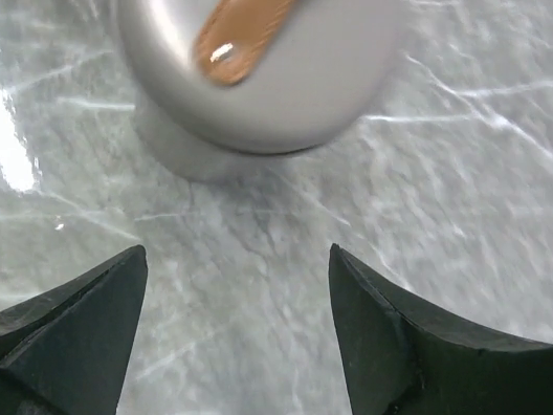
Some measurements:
### Tell me how far the end effector's fingertips are from the brown strap at <236, 35>.
A. 3.9 centimeters
B. 7.5 centimeters
B

### Report the distance the lid at <329, 60> lies ahead of the fingertips along the gripper's heading.
A. 4.4 centimeters
B. 7.2 centimeters
A

### The lid at <329, 60> is on the left or the right of the end effector?
A. left
B. right
B

